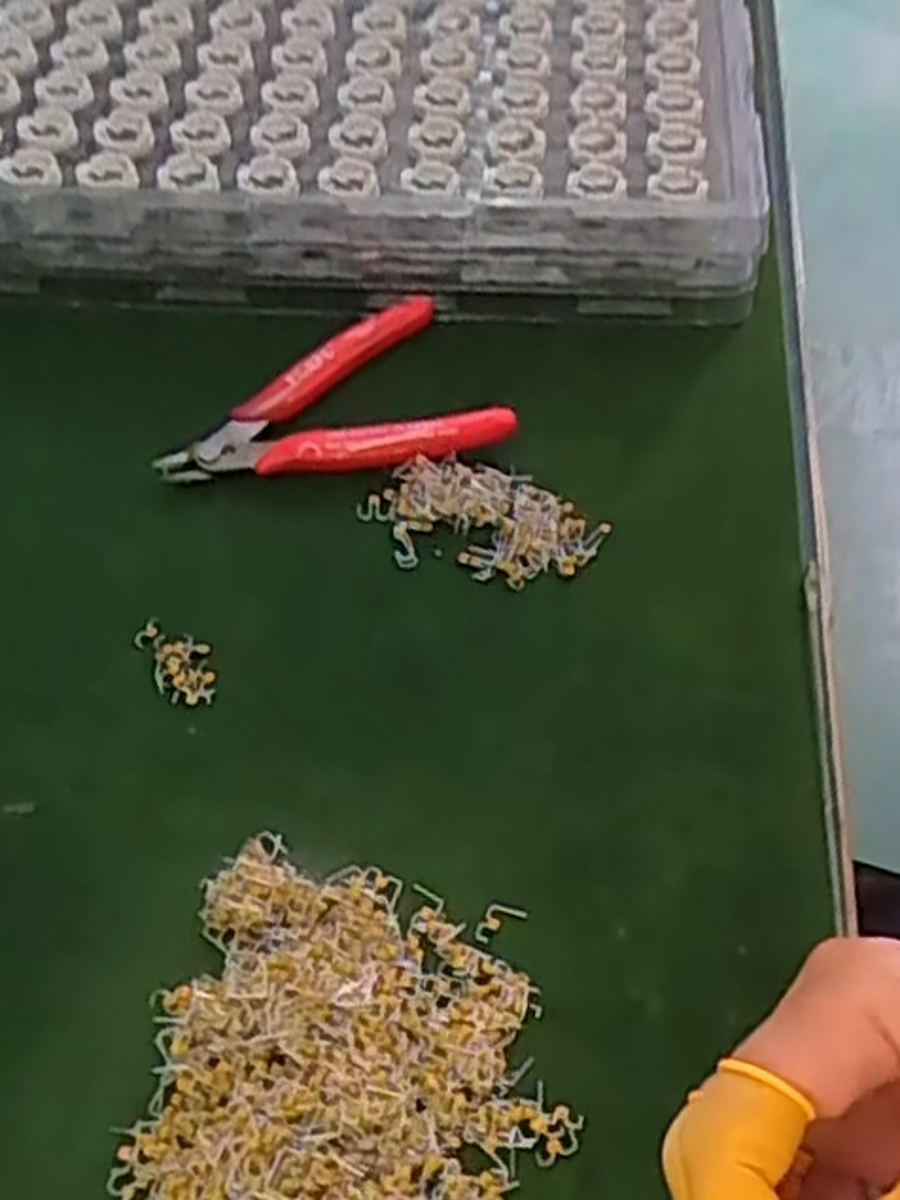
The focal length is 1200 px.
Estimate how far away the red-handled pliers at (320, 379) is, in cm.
43.6
